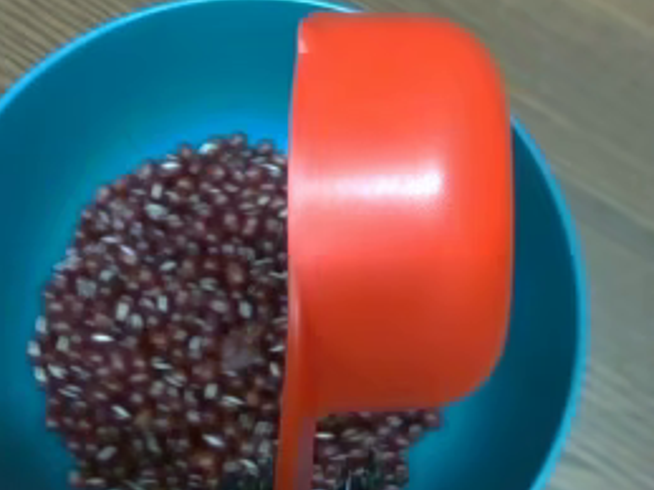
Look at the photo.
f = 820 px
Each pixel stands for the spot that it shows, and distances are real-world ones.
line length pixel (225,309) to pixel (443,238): 18 cm
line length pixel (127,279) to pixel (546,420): 13 cm
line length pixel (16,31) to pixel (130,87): 12 cm
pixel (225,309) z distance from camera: 25 cm
